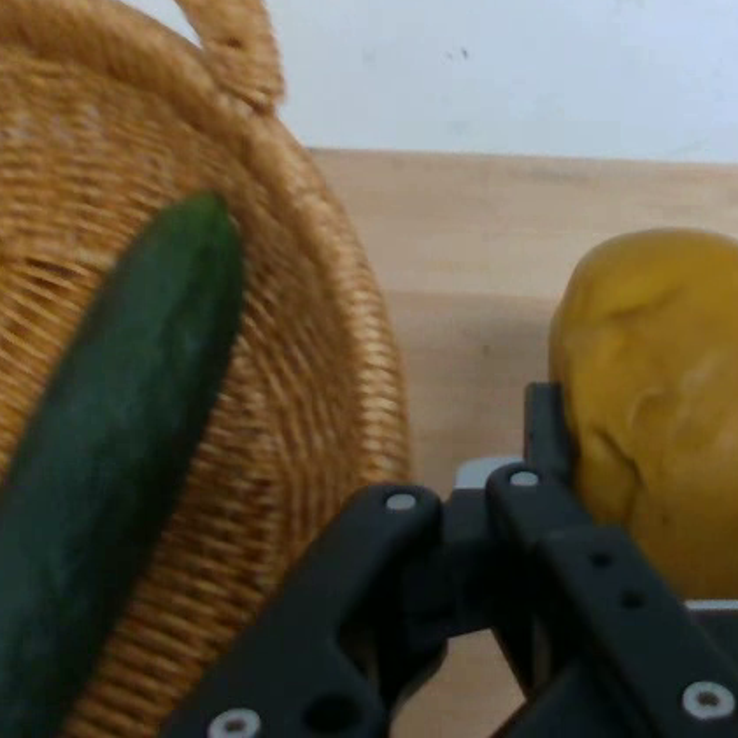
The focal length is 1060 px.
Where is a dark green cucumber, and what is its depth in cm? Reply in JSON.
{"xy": [99, 458], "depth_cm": 23.6}
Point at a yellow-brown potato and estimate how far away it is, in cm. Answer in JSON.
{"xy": [698, 405], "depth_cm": 16.5}
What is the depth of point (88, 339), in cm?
24.8
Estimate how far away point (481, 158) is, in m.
0.306
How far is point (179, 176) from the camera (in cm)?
28.5
